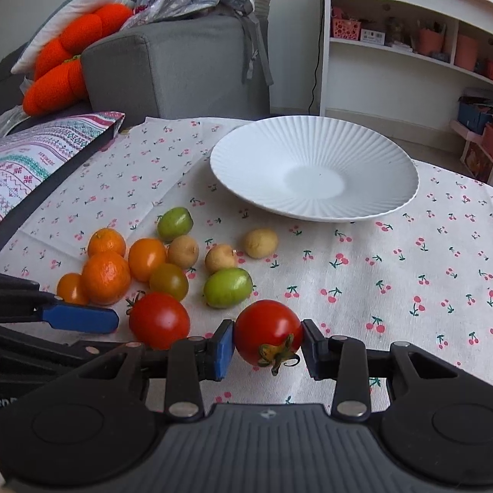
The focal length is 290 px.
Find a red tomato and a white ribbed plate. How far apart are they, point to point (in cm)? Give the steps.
Red tomato: at (268, 332), depth ≈ 12.9 cm
White ribbed plate: at (312, 168), depth ≈ 31.4 cm
Gap in the image plane ≈ 14.9 cm
Depth gap = 31.4 - 12.9 = 18.5 cm
Straight-line distance = √(gap in the image plane² + depth gap²) = √(14.9² + 18.5²) = 23.8 cm
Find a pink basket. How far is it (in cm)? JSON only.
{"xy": [491, 139], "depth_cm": 76.5}
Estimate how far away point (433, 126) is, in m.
1.081
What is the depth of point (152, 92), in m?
0.412
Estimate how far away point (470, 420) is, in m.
0.042
